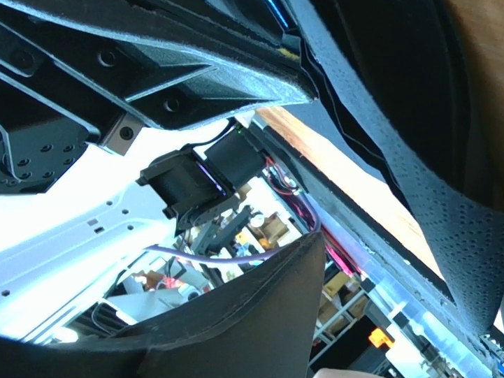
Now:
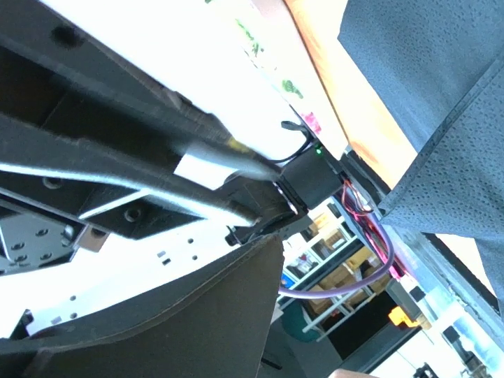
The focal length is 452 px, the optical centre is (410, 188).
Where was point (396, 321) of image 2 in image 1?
[376, 343]
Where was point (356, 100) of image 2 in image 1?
hidden
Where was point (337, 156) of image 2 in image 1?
[255, 133]
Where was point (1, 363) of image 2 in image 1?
on the gripper
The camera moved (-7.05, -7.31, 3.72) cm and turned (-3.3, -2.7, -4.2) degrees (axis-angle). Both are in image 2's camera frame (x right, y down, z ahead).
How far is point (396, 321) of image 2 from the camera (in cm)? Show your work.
In image 1: (376, 343)
Lens distortion: small
With the camera's turn undone = (376, 343) rotated by (3.3, 2.7, 4.2) degrees = (388, 312)
Disparity in y = 312 - 321 = -9 px, too small to triangulate
Depth by eye ≈ 420.6 cm
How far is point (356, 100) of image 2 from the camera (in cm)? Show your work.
In image 1: hidden, so can't triangulate
Depth by eye ≈ 27.1 cm
